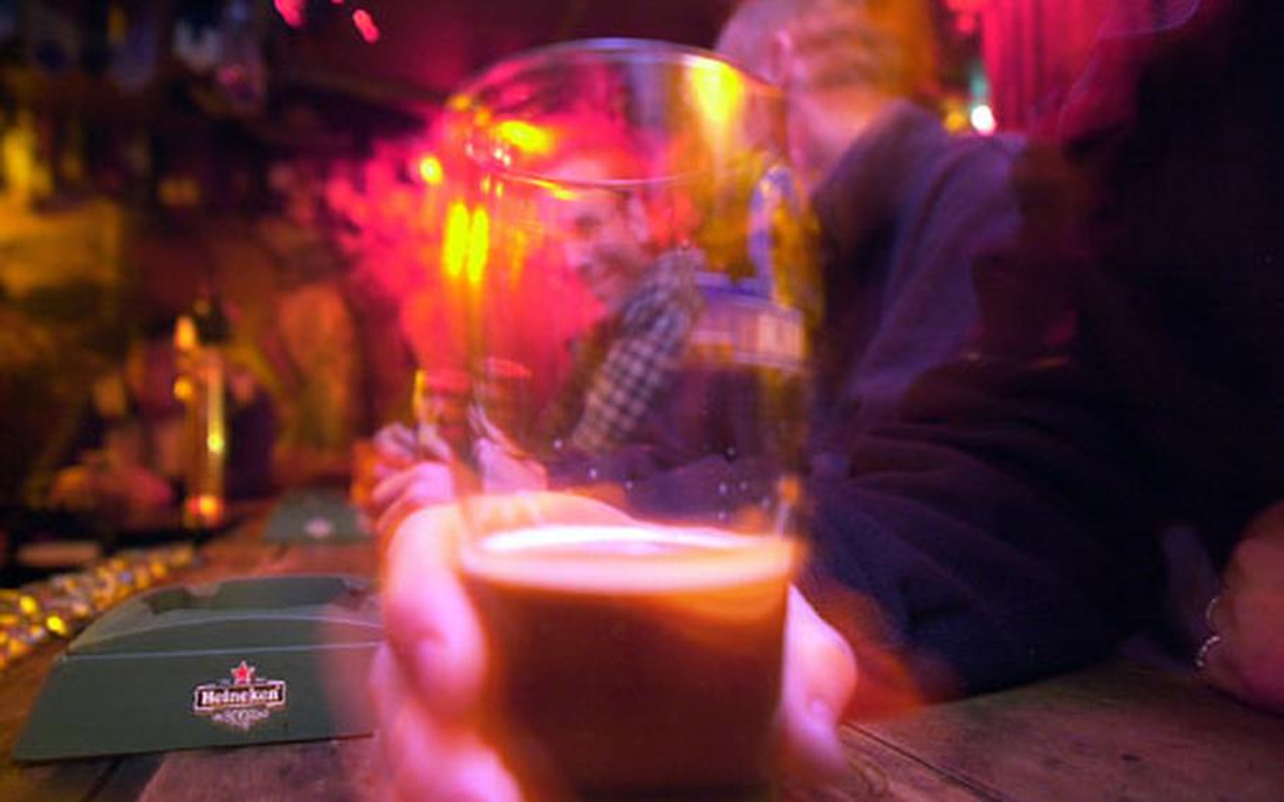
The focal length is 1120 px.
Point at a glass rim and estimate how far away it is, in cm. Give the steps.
Pixel: (607, 57)
Endpoints: (443, 110), (782, 91)
Size in pixels = sqrt((782 - 443)**2 + (110 - 91)**2) = 340 px
True size ~ 7.9 cm
Distance = focal length * true size / size in pixels = 1120 * 7.9 / 340 = 26.0 cm
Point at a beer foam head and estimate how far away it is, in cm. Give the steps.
Pixel: (627, 558)
Endpoints: (463, 558), (793, 558)
Size in pixels = 793 - 463 = 330 px
True size ~ 7.1 cm
Distance = focal length * true size / size in pixels = 1120 * 7.1 / 330 = 24.1 cm
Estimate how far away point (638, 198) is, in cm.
28.2
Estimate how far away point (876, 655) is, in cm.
38.1
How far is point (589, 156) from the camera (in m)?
0.291
